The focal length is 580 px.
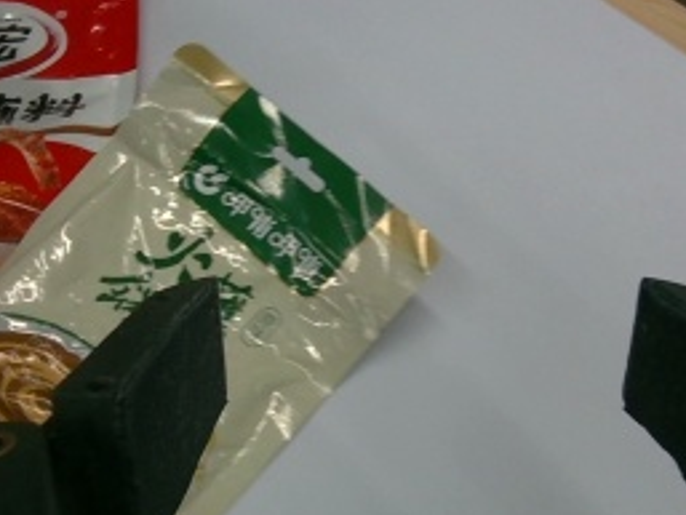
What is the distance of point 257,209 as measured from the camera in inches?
8.86

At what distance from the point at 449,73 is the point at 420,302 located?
15.0 centimetres

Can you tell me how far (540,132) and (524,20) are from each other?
0.098 metres

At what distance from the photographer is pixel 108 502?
0.068 metres

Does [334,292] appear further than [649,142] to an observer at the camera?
No

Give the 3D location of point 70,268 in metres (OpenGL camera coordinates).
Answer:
(-0.094, -0.004, -0.205)

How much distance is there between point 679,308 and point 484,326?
0.491 feet

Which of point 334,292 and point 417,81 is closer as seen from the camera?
point 334,292

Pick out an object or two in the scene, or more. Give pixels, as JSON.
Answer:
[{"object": "beige packet", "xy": [142, 286]}]

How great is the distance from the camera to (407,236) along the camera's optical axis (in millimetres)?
215

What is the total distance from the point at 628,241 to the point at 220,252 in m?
0.184

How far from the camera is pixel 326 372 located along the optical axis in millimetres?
213

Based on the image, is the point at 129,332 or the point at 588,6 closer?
the point at 129,332

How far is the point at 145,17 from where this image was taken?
0.326 m

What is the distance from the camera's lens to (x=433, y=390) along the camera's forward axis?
215 mm

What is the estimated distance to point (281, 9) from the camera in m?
0.340

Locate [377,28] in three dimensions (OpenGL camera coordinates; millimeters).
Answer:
(21, 133, -338)

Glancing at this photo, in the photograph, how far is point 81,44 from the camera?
0.300 metres
